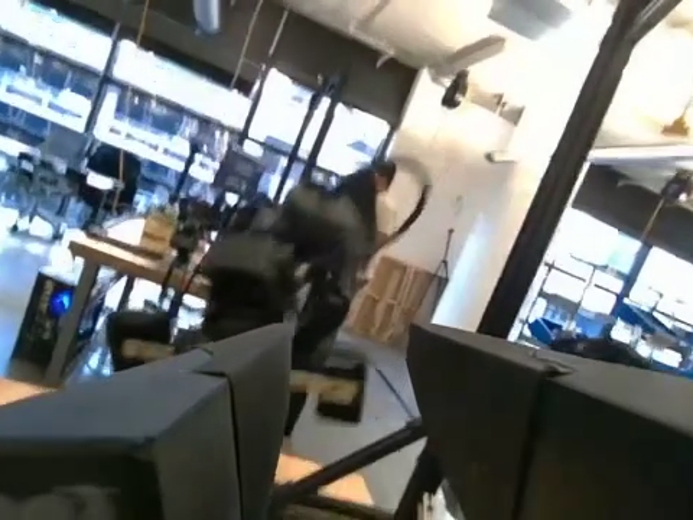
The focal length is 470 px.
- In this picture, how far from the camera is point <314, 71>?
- 186.9 inches.
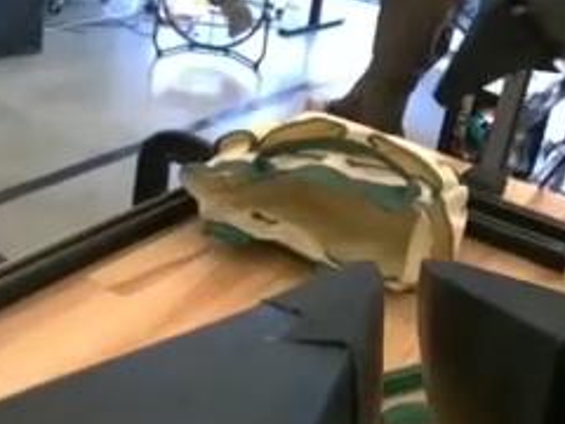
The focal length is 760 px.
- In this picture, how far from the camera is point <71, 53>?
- 145.6 inches.
